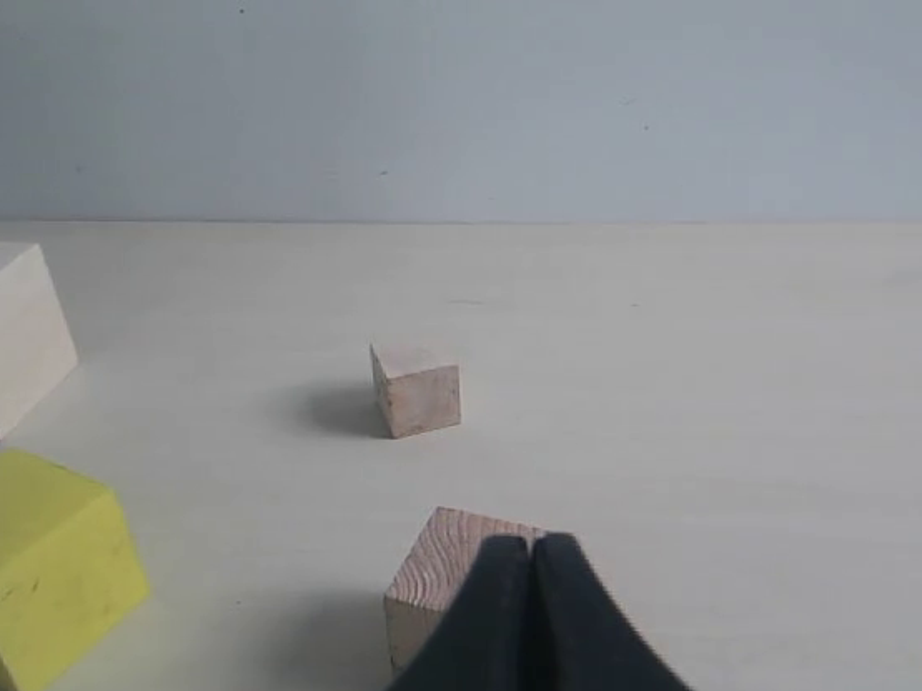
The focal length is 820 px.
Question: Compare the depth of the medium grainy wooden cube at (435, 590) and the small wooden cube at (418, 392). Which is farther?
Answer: small wooden cube

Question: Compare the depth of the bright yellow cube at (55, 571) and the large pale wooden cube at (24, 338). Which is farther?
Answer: large pale wooden cube

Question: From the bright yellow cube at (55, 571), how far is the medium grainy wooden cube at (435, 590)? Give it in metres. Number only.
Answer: 0.140

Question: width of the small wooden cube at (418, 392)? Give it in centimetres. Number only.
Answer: 4.5

